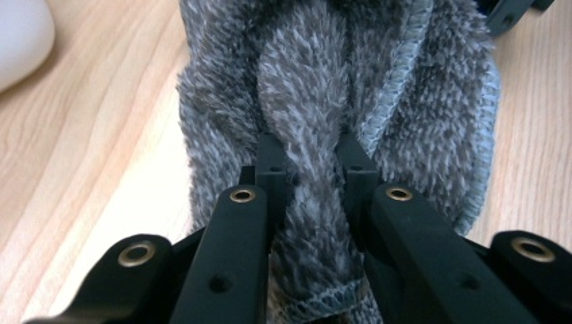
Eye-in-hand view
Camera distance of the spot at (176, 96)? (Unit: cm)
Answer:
14.7
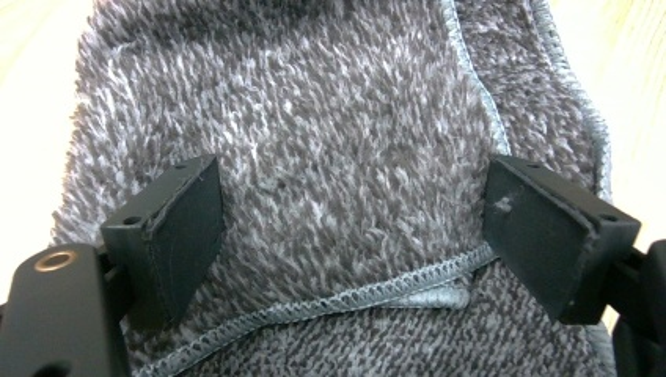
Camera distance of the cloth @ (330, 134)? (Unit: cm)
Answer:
10.4
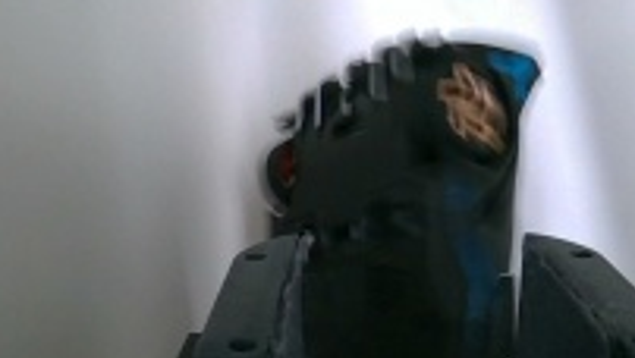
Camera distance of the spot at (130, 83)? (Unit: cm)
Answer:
22.1
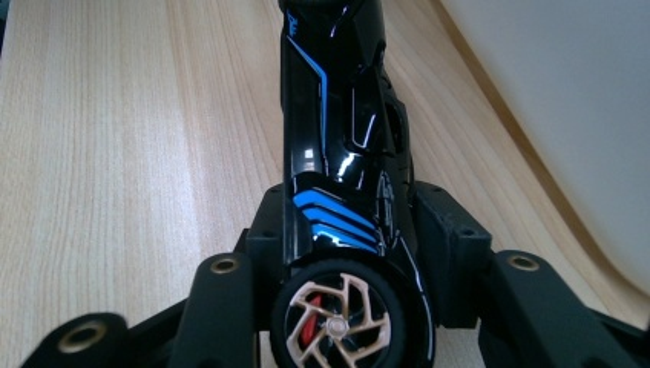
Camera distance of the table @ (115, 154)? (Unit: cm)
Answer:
14.2
